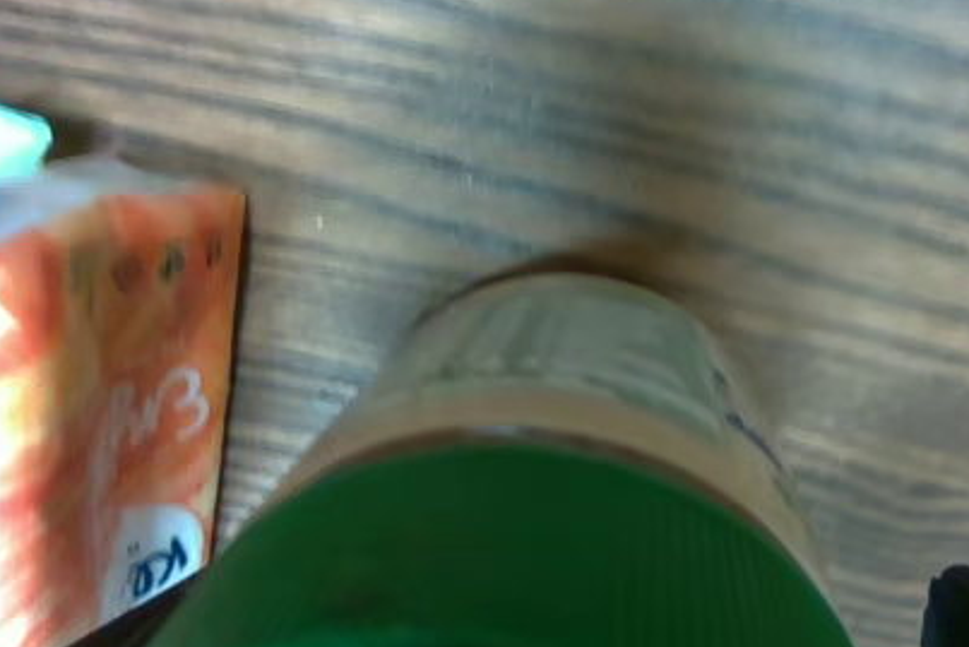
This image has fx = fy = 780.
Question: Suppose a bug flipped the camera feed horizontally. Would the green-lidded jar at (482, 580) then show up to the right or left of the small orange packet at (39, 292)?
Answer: left

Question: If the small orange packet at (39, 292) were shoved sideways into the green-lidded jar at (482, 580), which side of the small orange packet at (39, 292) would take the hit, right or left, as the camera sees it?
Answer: right

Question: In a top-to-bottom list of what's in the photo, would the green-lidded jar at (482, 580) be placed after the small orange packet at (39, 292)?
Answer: yes

